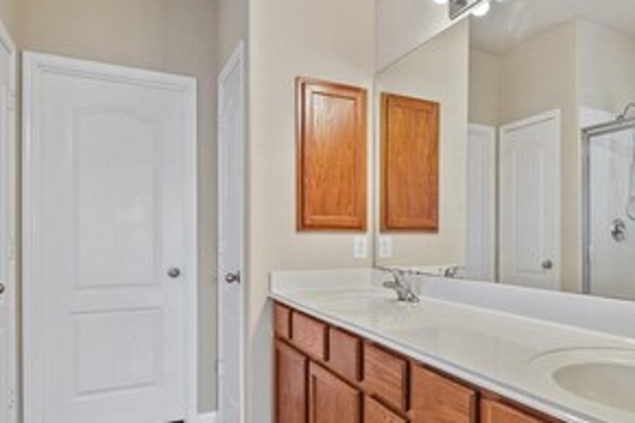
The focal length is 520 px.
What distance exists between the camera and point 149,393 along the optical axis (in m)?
3.33

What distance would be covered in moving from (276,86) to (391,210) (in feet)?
2.62

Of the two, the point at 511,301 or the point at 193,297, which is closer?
the point at 511,301

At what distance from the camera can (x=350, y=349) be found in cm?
167

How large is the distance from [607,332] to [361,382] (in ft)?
2.42

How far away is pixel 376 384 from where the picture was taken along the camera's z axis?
4.83 feet

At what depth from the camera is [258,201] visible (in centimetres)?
258

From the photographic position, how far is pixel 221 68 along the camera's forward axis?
3369 millimetres

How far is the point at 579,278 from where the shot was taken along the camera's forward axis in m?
1.41

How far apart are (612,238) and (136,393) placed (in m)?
2.85

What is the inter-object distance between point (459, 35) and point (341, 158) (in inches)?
34.8

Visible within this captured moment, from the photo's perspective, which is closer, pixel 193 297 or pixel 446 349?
pixel 446 349

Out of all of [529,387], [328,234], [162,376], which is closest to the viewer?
[529,387]

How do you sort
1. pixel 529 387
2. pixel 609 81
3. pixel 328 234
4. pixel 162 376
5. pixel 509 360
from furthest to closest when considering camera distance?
pixel 162 376 → pixel 328 234 → pixel 609 81 → pixel 509 360 → pixel 529 387

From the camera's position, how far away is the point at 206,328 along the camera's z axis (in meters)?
3.41

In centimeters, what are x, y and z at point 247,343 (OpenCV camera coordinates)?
(-28, 62, 261)

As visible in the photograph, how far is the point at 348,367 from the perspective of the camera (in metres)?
1.68

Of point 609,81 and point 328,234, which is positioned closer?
point 609,81

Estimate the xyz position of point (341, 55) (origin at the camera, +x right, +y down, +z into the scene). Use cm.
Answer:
(16, -79, 275)

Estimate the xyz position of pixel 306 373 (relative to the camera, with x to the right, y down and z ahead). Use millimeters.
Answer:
(-14, 626, 2065)

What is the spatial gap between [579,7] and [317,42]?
4.85 ft

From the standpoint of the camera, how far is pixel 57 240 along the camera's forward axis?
3.23 meters

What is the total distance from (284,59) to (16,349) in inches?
78.1
